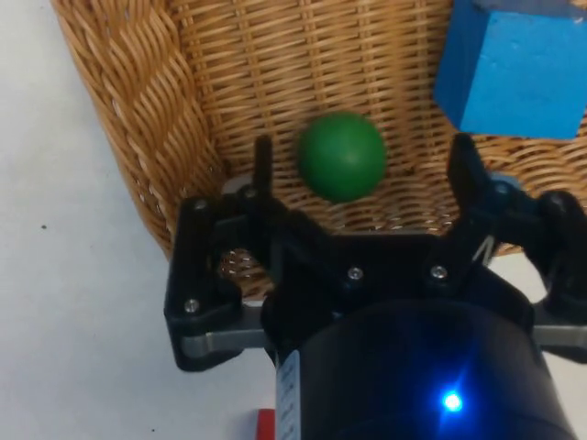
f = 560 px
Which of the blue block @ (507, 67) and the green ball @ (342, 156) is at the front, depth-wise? The blue block is closer to the camera.
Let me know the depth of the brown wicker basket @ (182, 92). Approximately 10.5 inches.
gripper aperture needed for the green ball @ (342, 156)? Close to 1.7 inches.
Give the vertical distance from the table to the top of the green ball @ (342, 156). It reaches 1.9 inches.
